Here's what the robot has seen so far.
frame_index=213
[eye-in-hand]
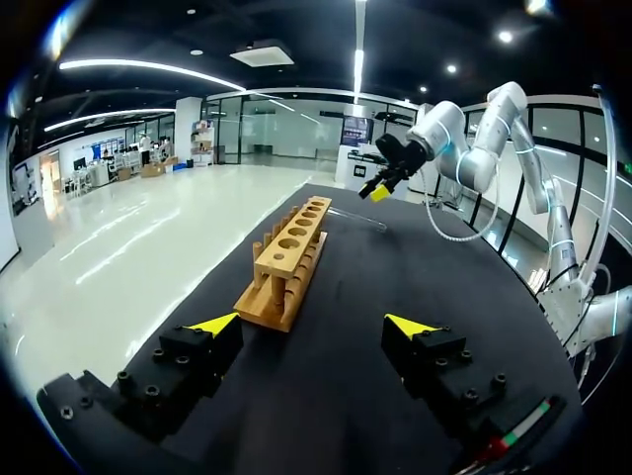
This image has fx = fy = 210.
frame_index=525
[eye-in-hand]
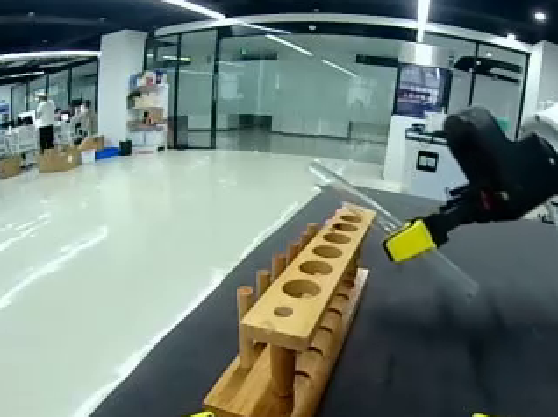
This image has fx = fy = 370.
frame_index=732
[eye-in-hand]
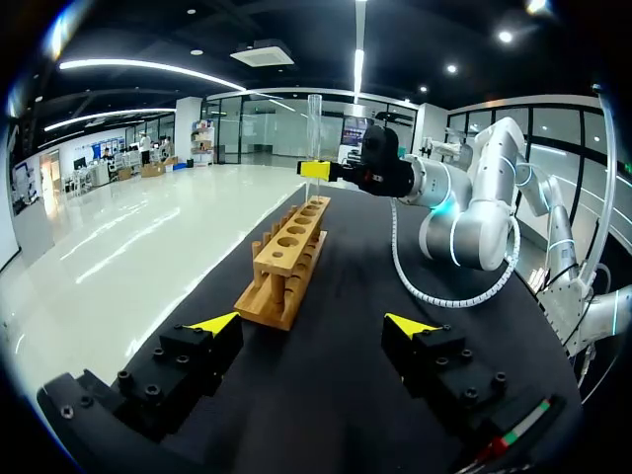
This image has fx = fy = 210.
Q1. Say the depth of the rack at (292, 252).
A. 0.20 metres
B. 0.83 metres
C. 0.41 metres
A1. A

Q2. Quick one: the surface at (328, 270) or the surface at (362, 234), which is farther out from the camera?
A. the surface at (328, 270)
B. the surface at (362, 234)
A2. B

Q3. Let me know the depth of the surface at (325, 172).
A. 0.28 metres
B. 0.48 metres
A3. A

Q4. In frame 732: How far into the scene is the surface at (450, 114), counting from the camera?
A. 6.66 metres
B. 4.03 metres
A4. B

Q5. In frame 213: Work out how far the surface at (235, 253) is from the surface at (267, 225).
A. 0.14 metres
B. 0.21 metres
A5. A

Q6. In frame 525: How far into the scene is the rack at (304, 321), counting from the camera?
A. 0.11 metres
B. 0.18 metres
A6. B

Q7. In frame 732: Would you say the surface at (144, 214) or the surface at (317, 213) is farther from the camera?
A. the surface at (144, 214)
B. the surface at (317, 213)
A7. A

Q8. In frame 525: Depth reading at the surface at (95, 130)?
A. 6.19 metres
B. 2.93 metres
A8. A

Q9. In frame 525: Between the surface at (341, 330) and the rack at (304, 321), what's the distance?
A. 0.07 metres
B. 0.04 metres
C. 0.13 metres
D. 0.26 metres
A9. C

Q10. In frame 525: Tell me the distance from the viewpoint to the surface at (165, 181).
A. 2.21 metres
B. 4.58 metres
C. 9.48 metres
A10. B

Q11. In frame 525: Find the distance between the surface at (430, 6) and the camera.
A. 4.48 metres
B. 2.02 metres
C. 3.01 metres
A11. A

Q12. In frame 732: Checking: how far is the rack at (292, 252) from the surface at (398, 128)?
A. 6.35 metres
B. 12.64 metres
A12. A

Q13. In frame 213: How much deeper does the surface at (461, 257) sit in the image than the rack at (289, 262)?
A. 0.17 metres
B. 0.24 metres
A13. B

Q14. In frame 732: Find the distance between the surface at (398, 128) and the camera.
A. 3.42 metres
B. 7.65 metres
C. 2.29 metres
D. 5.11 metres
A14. D

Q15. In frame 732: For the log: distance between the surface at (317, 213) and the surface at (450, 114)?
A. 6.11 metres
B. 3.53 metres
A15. A

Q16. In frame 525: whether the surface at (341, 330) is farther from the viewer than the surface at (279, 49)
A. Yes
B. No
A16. B

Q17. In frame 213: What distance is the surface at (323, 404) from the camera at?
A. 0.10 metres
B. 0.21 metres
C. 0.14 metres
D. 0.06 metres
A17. C

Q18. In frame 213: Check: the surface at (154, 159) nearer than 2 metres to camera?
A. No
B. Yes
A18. A

